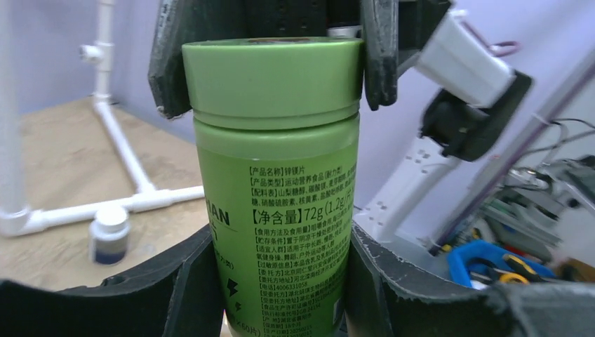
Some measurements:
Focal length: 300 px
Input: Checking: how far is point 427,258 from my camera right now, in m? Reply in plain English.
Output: Point 427,258 lies at roughly 0.794 m from the camera.
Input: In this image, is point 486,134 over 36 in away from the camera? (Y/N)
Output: N.
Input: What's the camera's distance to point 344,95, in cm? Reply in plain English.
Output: The z-distance from the camera to point 344,95 is 7.5 cm.
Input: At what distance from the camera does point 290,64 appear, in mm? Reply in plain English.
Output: Point 290,64 lies at roughly 66 mm from the camera.
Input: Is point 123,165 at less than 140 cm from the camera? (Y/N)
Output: Y.
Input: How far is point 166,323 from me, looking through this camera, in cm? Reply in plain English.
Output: Point 166,323 is at a depth of 7.0 cm.
